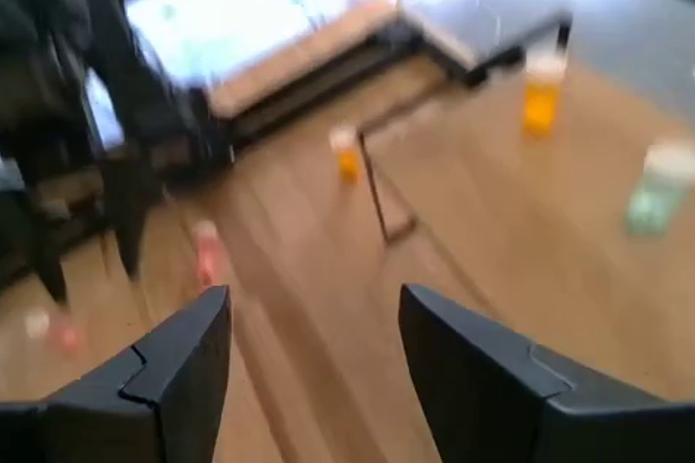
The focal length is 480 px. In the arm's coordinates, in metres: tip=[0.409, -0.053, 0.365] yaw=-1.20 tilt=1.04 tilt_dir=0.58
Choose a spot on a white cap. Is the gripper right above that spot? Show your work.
White cap: at (673, 163)
Going straight down, the gripper lands: below the image
Gap right in the image ≈ 0.170 m
Gap up in the image ≈ 0.138 m
Image right, in the arm's axes = (cos(yaw), sin(yaw)) = (cos(-1.20), sin(-1.20)) = (0.362, -0.932)
Image up, in the arm's axes = (-sin(yaw), cos(yaw)) = (0.932, 0.362)
Move = gap right × image right + gap up × image up = 0.170 × (0.362, -0.932) + 0.138 × (0.932, 0.362) = (0.190, -0.108) m
Goal = tip + move = (0.409, -0.053) + (0.190, -0.108) = (0.599, -0.161) m
Length of the move = √(0.190² + (-0.108)²) = 0.219 m
Lined up (within 0.02 m)? 0.219 ≥ 0.02, so no
